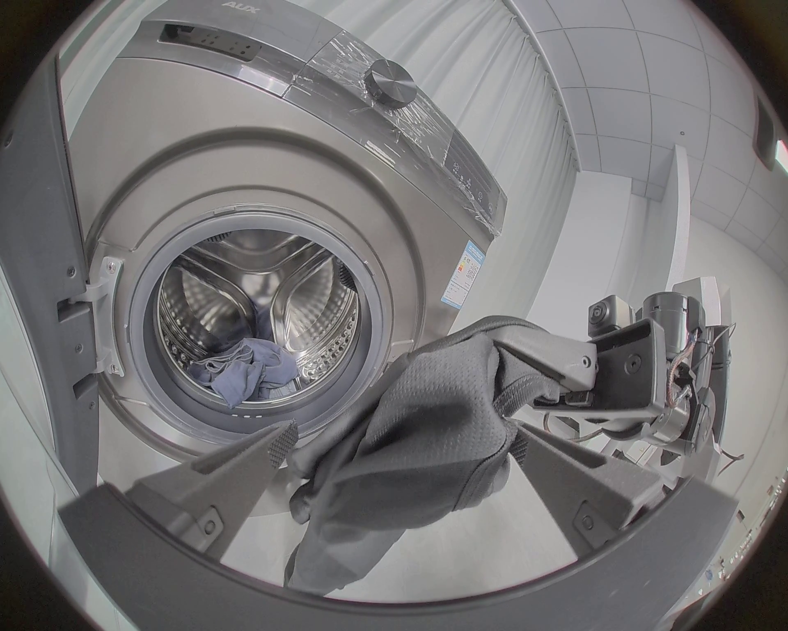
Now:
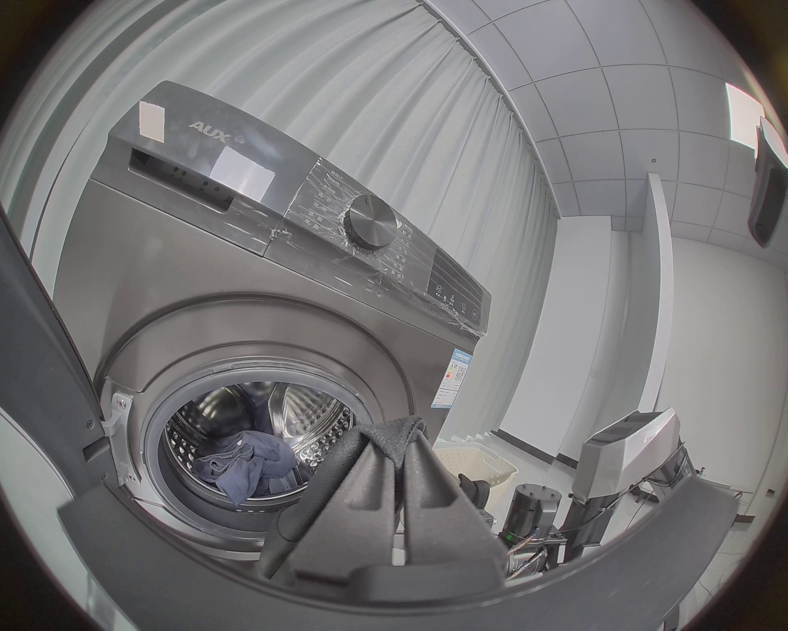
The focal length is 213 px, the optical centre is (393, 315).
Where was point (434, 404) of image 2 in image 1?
[443, 299]
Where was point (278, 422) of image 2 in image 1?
[279, 331]
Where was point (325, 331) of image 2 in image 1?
[337, 184]
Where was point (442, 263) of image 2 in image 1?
[459, 144]
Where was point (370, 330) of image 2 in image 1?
[385, 190]
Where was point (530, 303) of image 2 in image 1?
[539, 251]
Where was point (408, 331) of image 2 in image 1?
[423, 203]
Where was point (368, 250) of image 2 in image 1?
[387, 107]
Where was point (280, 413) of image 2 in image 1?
[282, 322]
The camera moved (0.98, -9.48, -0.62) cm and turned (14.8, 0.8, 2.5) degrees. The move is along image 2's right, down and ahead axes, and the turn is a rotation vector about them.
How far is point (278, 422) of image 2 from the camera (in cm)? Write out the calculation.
Same point in image 1: (279, 331)
Lens distortion: too large to triangulate
Depth by eye ≈ 47.9 cm
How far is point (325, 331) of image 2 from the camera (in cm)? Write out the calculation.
Same point in image 1: (337, 184)
Lens distortion: too large to triangulate
Depth by eye ≈ 22.5 cm
